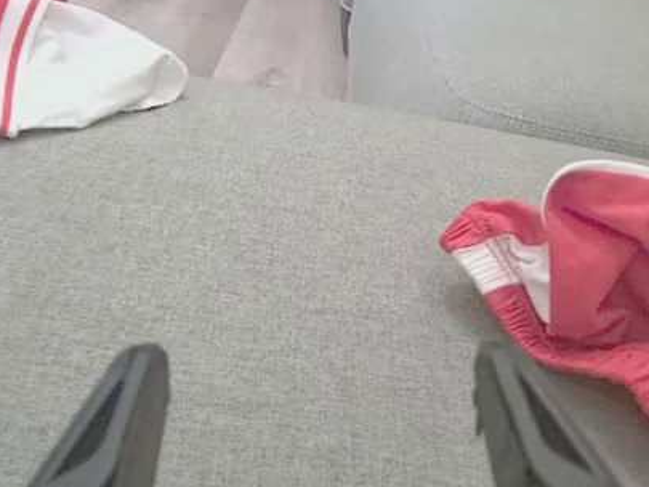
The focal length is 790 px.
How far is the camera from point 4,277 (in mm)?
266

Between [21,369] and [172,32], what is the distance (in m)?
1.685

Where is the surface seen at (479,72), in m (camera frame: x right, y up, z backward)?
(0.146, 0.158, -0.747)

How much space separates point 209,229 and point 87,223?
0.047 metres

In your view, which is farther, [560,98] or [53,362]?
[560,98]

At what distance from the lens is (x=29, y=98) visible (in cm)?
37.2

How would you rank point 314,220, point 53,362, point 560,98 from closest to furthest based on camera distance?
1. point 53,362
2. point 314,220
3. point 560,98

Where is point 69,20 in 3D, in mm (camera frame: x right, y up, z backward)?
(-133, 117, -420)

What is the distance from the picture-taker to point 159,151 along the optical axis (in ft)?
1.203

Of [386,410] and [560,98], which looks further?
[560,98]

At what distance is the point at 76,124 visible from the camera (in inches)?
14.73

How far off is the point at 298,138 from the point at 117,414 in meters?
0.331

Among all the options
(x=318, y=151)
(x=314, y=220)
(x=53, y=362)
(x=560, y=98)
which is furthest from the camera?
(x=560, y=98)

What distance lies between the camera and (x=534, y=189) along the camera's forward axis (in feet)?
1.325

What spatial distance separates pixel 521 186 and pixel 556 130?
0.305 m

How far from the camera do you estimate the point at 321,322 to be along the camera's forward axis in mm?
274

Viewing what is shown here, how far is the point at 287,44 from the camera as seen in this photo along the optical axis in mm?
1918

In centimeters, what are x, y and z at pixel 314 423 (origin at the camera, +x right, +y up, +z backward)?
(-0.3, -5.5, -23.4)

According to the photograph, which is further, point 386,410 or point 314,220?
point 314,220

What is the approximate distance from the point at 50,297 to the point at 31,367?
34 mm

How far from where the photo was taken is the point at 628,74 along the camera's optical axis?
0.767 meters

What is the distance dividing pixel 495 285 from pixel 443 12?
2.331ft

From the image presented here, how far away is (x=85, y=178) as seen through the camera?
1.088 feet
